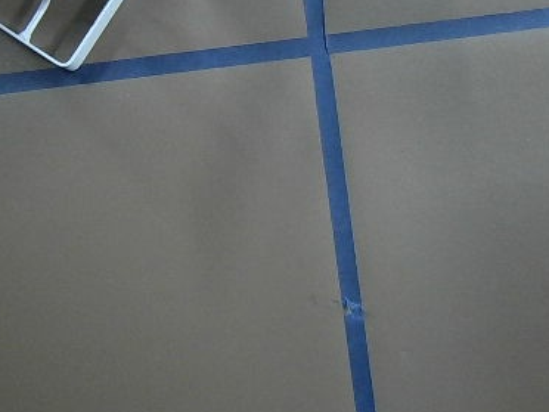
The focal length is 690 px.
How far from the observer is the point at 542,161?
348 millimetres

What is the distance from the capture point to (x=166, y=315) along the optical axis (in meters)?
0.346

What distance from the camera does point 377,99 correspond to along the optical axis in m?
0.345

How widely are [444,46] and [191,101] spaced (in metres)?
0.131

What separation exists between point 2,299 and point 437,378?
0.727 ft

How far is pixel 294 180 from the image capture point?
0.345 metres

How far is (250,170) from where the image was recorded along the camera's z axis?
34.5cm

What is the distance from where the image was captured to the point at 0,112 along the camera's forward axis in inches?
13.39

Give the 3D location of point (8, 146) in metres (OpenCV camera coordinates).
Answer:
(-0.132, -0.029, 0.341)

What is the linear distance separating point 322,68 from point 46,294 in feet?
0.584

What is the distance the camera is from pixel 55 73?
1.115 ft

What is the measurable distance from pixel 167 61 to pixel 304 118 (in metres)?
0.074

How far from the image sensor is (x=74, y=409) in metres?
0.347

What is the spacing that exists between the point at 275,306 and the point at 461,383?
0.336 ft

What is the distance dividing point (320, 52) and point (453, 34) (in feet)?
0.224

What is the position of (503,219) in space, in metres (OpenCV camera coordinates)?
(0.117, 0.007, 0.349)

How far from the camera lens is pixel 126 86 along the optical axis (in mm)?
341

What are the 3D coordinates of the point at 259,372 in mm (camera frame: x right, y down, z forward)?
(-8, 84, 349)
